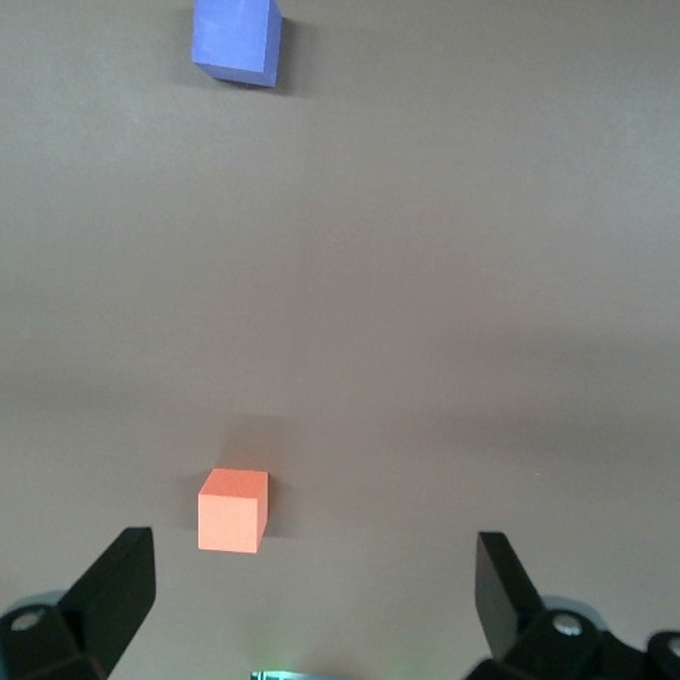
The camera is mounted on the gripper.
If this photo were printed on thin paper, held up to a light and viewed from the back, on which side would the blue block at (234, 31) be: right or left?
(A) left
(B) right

B

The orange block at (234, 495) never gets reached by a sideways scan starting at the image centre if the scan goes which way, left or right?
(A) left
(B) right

B

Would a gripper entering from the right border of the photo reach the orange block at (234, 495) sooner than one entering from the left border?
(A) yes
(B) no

B

